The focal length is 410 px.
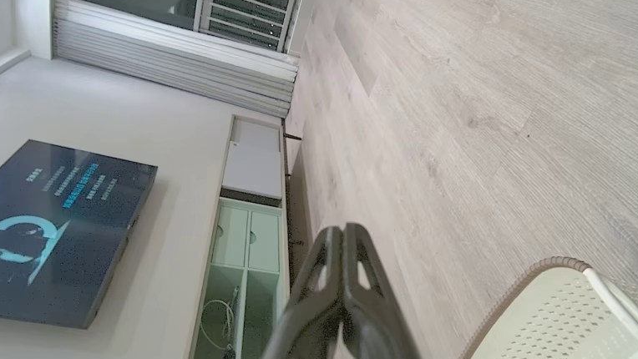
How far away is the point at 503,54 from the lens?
867mm

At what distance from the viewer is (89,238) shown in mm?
2059

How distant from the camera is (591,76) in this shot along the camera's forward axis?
0.62 metres

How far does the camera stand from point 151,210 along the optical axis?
8.327ft

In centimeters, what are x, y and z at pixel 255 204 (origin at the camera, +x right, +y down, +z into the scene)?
(-33.1, 13.2, 220.7)

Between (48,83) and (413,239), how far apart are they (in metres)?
3.49

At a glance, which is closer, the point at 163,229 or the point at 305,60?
the point at 163,229

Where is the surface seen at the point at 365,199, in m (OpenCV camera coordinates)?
(0.173, 0.075, 1.542)

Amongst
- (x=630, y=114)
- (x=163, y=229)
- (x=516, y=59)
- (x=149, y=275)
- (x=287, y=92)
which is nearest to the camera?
(x=630, y=114)

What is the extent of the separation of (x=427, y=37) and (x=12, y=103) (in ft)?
10.09

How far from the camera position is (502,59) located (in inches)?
34.23

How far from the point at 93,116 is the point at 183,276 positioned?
1.78m

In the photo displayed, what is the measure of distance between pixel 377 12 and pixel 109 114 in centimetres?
240.5

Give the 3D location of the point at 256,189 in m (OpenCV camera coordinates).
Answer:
(-0.336, 0.060, 2.299)

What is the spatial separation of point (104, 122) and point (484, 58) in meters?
3.04

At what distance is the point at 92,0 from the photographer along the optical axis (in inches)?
167.24

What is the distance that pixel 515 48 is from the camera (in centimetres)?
82.7

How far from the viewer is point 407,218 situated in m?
1.16

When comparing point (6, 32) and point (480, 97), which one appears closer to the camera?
point (480, 97)

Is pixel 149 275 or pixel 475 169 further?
pixel 149 275

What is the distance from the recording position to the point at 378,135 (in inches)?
60.23

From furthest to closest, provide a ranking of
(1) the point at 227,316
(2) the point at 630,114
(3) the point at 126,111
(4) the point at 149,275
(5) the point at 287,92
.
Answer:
(5) the point at 287,92 → (3) the point at 126,111 → (4) the point at 149,275 → (1) the point at 227,316 → (2) the point at 630,114

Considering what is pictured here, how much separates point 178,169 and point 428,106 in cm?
224.4
